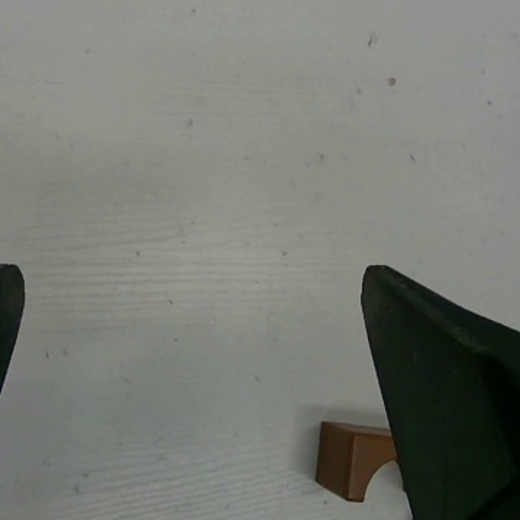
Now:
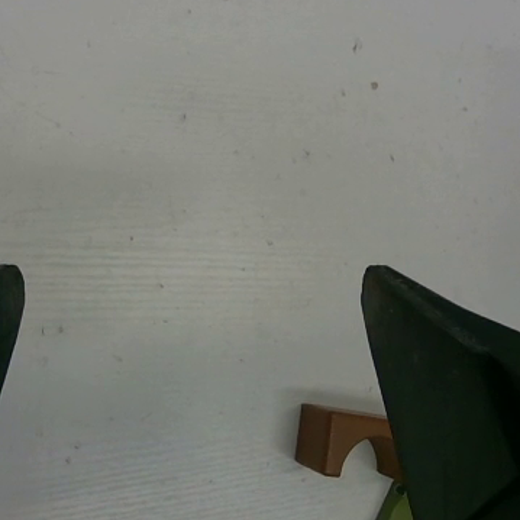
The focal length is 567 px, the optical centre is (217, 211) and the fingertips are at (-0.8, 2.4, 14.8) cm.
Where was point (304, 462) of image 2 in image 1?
[326, 484]
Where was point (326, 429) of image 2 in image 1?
[348, 449]
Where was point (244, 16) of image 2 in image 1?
[251, 13]
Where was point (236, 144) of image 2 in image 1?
[247, 149]
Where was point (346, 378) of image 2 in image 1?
[369, 393]
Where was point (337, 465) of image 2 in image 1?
[360, 489]
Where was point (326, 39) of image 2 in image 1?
[339, 34]
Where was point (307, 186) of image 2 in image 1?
[323, 191]
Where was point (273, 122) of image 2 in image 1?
[284, 124]
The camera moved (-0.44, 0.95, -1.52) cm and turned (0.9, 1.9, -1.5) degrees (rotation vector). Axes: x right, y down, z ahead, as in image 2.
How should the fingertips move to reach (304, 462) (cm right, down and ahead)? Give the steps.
Match in image 1: (326, 484)
Lens distortion: small
Corrected for the turn = (326, 484) rotated by (-0.9, -1.9, 1.5) degrees = (300, 496)
Parallax in y = 496 - 462 = 34 px
Pixels from centre = 496 - 211 = 285 px
Depth = (focal length * move down - pixels from centre * move ahead) / parallax = (567 * 0.95 - 285 * (-1.52)) / 34 = (538.65 - (-433.2)) / 34 = 971.85 / 34 = 28.6 cm
Right of the camera = (x - centre x) * depth / focal length = (304 - 217) * 28.6 / 567 = 4.4 cm
Down from the camera = (y - centre y) * depth / focal length = (462 - 211) * 28.6 / 567 = 12.7 cm
From the fingertips = (right, down, depth) - fingertips = (4.4, 12.7, 28.6) - (-0.8, 2.4, 14.8) = (5.2, 10.3, 13.8) cm
Between the fingers? no
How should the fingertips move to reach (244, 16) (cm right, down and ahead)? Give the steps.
Match in image 1: (251, 13)
Lens distortion: small
Corrected for the turn = (251, 13) rotated by (-0.9, -1.9, 1.5) degrees = (237, 24)
Parallax in y = 24 - 16 = 8 px, too small to triangulate
Depth by eye ~ 33.1 cm
Right of the camera = (x - centre x) * depth / focal length = (244 - 217) * 33.1 / 567 = 1.6 cm
Down from the camera = (y - centre y) * depth / focal length = (16 - 211) * 33.1 / 567 = -11.4 cm
From the fingertips = (right, down, depth) - fingertips = (1.6, -11.4, 33.1) - (-0.8, 2.4, 14.8) = (2.4, -13.8, 18.3) cm
Between the fingers? no
